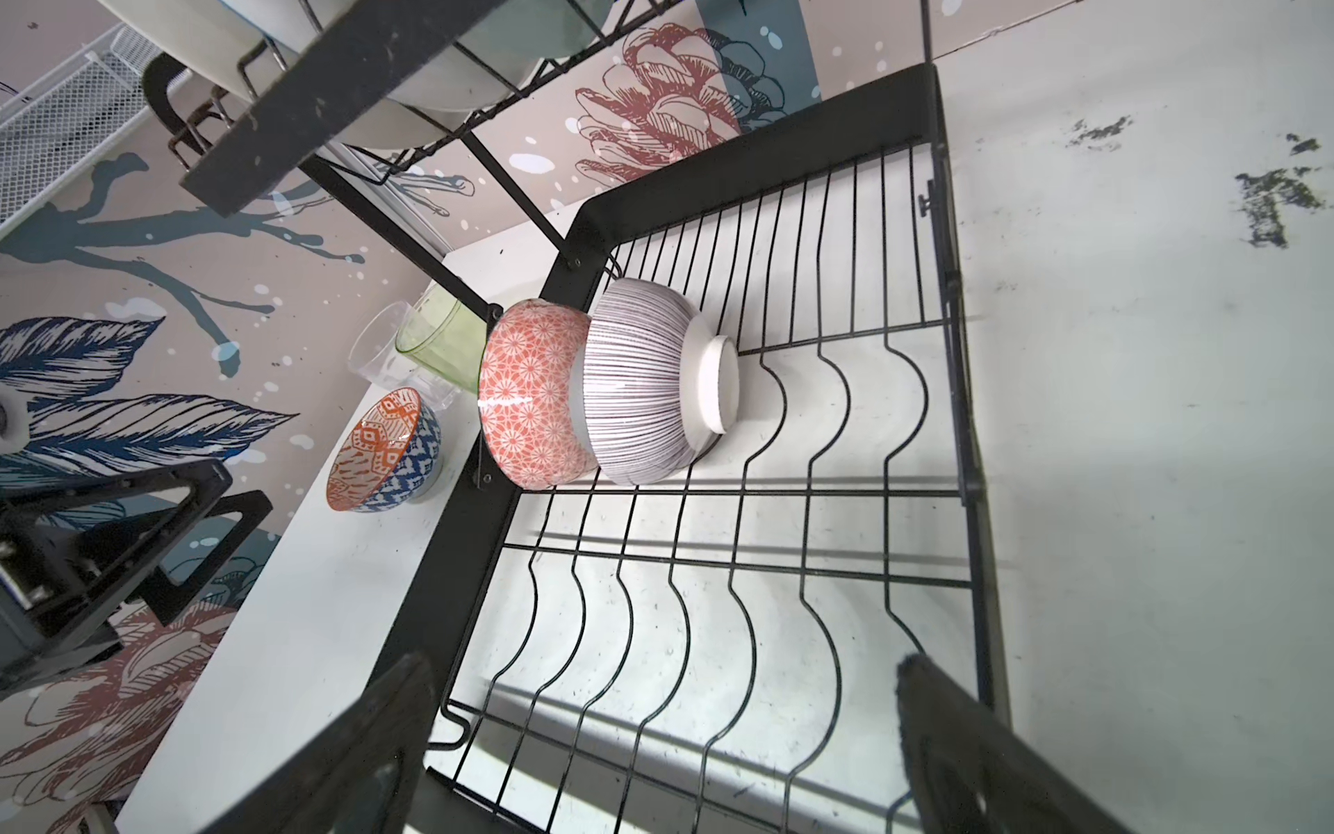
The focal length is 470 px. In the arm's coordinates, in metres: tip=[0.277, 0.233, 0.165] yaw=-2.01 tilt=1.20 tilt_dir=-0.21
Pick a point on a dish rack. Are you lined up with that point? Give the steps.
Dish rack: at (664, 638)
Where the gripper would land if lowered vertically: (839, 740)
Gap right in the image ≈ -0.080 m
Gap up in the image ≈ 0.046 m
Image right, in the arm's axes = (cos(yaw), sin(yaw)) = (cos(-2.01), sin(-2.01)) = (-0.425, -0.905)
Image up, in the arm's axes = (-sin(yaw), cos(yaw)) = (0.905, -0.425)
Move = gap right × image right + gap up × image up = -0.080 × (-0.425, -0.905) + 0.046 × (0.905, -0.425) = (0.076, 0.053) m
Target = tip + move = (0.277, 0.233) + (0.076, 0.053) = (0.353, 0.286) m
Length of the move = √(0.076² + 0.053²) = 0.093 m
Lined up (within 0.02 m)? 0.093 ≥ 0.02, so no
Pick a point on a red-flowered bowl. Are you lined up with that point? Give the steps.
Red-flowered bowl: at (535, 345)
Where the gripper would land if lowered vertically: (839, 740)
Gap right in the image ≈ -0.100 m
Gap up in the image ≈ 0.170 m
Image right, in the arm's axes = (cos(yaw), sin(yaw)) = (cos(-2.01), sin(-2.01)) = (-0.425, -0.905)
Image up, in the arm's axes = (-sin(yaw), cos(yaw)) = (0.905, -0.425)
Move = gap right × image right + gap up × image up = -0.100 × (-0.425, -0.905) + 0.170 × (0.905, -0.425) = (0.196, 0.018) m
Target = tip + move = (0.277, 0.233) + (0.196, 0.018) = (0.473, 0.251) m
Length of the move = √(0.196² + 0.018²) = 0.197 m
Lined up (within 0.02 m)? 0.197 ≥ 0.02, so no
